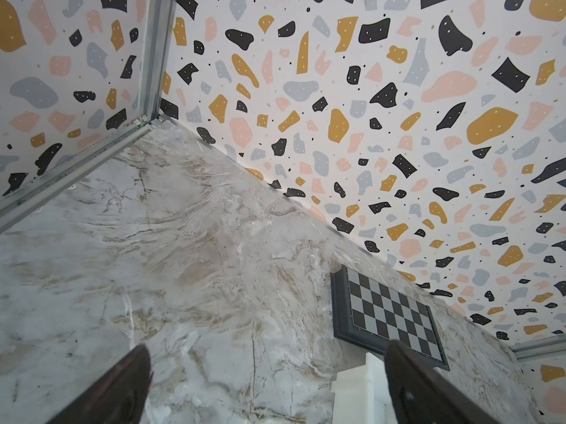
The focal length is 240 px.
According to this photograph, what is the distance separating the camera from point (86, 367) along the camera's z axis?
229mm

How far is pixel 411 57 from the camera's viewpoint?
40.6 centimetres

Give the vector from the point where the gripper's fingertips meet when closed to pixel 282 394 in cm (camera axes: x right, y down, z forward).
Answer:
(0.6, 17.9, 22.5)

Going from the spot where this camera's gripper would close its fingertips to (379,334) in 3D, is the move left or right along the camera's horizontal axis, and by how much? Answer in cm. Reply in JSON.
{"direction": "right", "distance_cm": 17.6}

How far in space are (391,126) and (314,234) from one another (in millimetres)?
250

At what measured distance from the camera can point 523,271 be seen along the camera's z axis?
0.599 meters

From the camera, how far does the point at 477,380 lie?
55.7 centimetres

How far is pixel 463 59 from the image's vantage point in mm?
396

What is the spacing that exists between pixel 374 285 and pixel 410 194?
0.203m

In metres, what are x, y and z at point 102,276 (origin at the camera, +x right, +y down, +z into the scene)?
(-0.228, 0.076, 0.283)

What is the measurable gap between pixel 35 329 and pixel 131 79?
41.4cm

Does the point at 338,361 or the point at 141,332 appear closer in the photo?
the point at 141,332

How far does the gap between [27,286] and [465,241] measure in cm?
78.2

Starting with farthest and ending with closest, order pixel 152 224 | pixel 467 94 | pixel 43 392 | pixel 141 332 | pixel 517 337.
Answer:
pixel 517 337 → pixel 467 94 → pixel 152 224 → pixel 141 332 → pixel 43 392

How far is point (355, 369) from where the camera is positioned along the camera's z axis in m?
0.336

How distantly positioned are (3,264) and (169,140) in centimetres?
31.1

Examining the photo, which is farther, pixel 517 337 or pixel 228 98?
pixel 517 337

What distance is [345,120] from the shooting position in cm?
47.9

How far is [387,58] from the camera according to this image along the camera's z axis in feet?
1.352

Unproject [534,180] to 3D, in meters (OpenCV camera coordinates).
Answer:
(0.461, -0.054, 0.479)

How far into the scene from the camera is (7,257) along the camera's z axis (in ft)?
0.800

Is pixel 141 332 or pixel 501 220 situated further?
pixel 501 220

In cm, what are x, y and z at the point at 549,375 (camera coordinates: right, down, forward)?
(72.4, 41.7, 68.5)

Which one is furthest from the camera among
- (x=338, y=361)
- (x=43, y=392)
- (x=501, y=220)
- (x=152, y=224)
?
(x=501, y=220)

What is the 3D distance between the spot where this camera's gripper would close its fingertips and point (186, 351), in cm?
25.1

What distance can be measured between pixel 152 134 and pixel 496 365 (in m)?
0.963

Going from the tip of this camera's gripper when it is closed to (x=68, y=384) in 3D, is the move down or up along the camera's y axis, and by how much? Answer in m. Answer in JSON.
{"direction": "down", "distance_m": 0.105}
